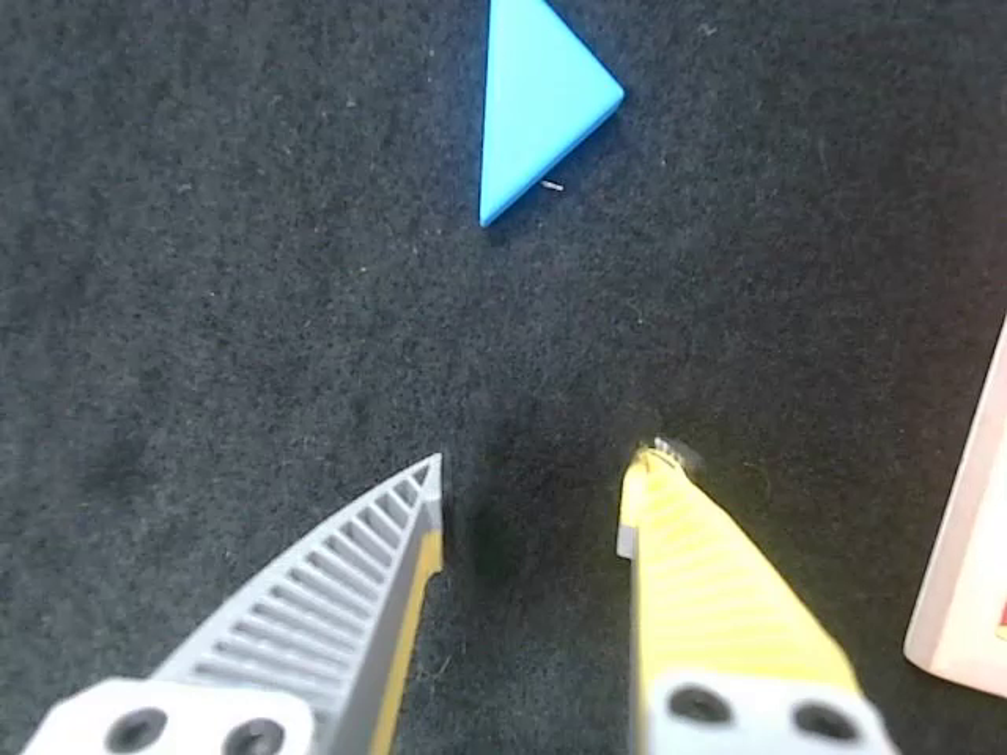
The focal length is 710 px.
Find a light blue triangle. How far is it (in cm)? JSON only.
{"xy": [537, 101], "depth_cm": 13.1}
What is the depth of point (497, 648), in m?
0.140
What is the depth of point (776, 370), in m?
0.137
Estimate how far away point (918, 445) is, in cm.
13.7
